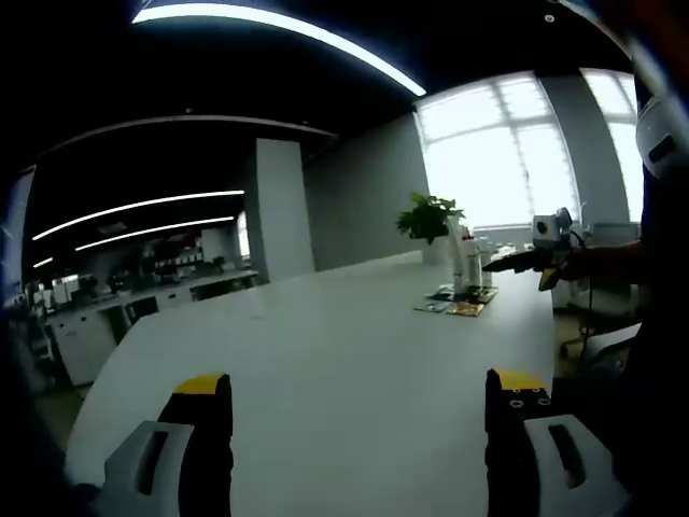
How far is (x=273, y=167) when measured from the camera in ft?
8.89

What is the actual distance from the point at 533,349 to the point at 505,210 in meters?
2.33

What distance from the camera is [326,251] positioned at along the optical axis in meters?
3.89

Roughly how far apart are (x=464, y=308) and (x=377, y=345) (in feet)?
0.64

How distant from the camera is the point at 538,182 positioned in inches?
63.55

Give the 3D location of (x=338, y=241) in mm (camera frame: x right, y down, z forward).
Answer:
(-268, -477, 3649)

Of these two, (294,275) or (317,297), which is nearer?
(317,297)

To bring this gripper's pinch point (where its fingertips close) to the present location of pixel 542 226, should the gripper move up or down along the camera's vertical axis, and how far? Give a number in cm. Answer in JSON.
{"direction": "up", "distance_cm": 13.4}

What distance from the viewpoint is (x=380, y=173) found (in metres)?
2.87

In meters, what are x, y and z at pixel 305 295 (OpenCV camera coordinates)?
(-0.167, 0.080, 0.746)

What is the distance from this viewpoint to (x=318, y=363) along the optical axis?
29.0 cm

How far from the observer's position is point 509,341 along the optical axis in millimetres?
246

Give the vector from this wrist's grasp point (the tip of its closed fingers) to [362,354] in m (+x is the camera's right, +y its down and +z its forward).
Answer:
(0.012, 0.065, 0.179)

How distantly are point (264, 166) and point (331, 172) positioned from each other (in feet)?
4.02

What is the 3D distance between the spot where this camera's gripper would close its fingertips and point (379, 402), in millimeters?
109

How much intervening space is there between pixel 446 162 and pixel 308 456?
110.65 inches

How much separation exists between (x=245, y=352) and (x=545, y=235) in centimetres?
57.4

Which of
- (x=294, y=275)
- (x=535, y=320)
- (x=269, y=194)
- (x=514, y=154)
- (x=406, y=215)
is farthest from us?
(x=294, y=275)

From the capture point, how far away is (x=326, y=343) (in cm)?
35.7

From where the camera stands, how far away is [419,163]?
2.46m

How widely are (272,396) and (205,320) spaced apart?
0.49 metres

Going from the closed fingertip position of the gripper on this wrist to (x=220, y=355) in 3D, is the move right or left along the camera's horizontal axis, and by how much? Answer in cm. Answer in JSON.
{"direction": "left", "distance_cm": 23.1}

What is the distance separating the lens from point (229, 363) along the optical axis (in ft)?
0.98

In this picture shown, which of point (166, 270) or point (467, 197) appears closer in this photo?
point (467, 197)

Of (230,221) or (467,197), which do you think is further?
(230,221)

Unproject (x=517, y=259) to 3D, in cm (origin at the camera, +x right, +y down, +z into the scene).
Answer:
(31.7, -2.4, 36.5)

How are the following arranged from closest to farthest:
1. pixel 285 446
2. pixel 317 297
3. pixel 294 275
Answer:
1. pixel 285 446
2. pixel 317 297
3. pixel 294 275
